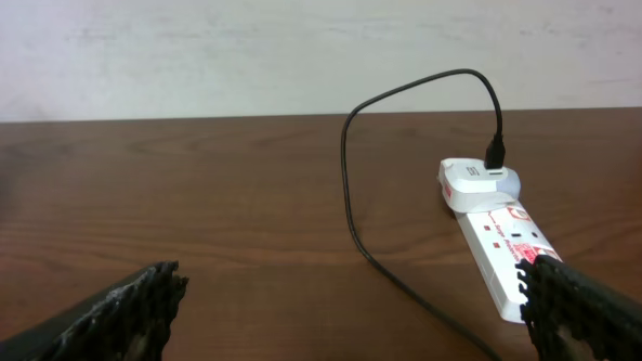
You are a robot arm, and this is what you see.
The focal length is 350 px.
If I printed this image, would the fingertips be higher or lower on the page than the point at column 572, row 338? higher
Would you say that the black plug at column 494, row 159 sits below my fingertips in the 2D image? no
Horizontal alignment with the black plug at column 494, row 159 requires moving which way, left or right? right
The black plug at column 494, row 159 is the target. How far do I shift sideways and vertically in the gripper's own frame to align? right: 145 millimetres; down: 66 millimetres
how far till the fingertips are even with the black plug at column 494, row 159 about 240 millimetres
